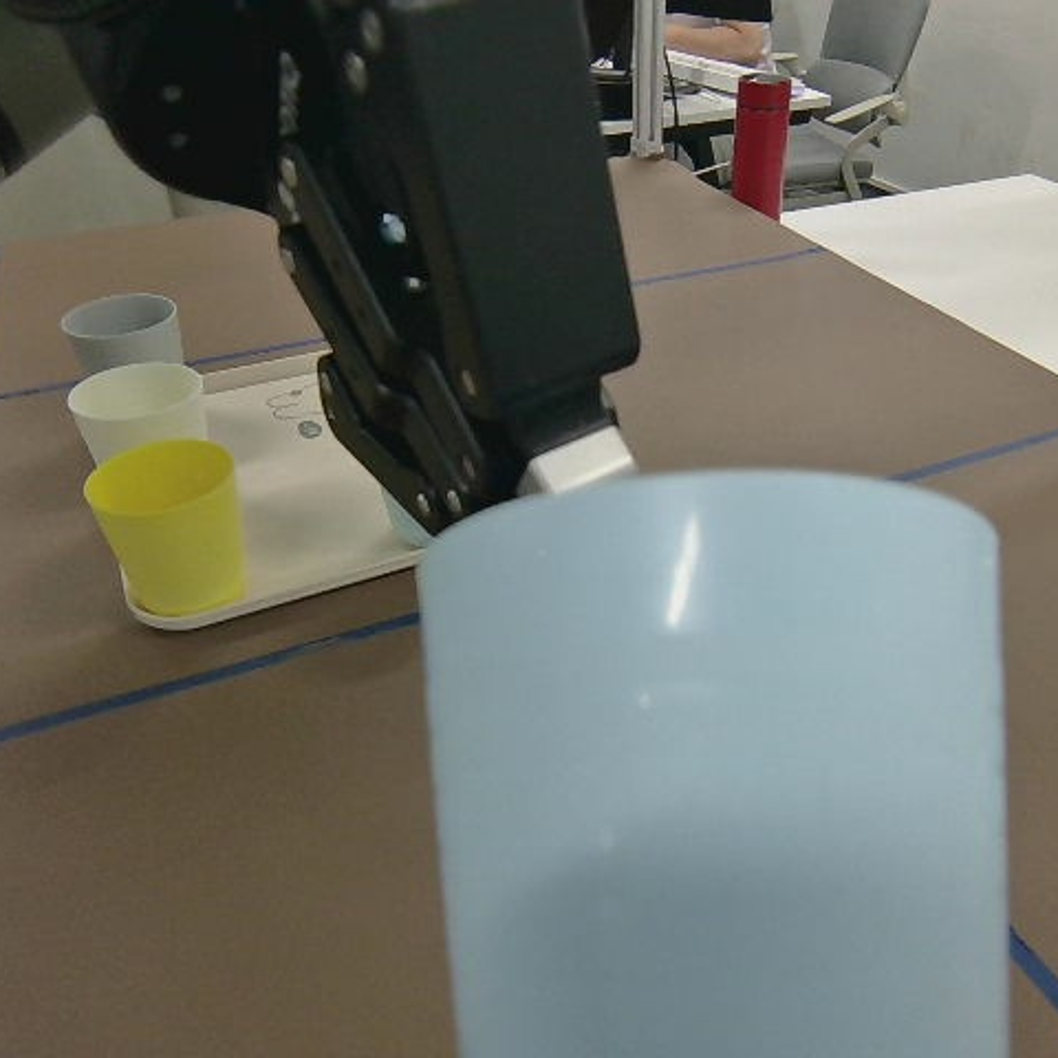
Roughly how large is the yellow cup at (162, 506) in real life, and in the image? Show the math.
Real span ≈ 9.8 cm
Edge pixels: (153, 444), (178, 616)
Span in pixels = √((178 - 153)² + (616 - 444)²) = 174 px
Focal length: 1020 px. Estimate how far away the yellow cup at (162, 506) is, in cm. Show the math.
Depth = focal length · real span / span in pixels = 1020 · 9.8 / 174 = 57.4 cm
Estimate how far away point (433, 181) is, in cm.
16.4
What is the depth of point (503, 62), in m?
0.16
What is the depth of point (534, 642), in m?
0.11
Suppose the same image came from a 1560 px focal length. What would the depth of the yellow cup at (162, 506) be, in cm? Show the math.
Depth = focal length · real span / span in pixels = 1560 · 9.8 / 174 = 87.9 cm
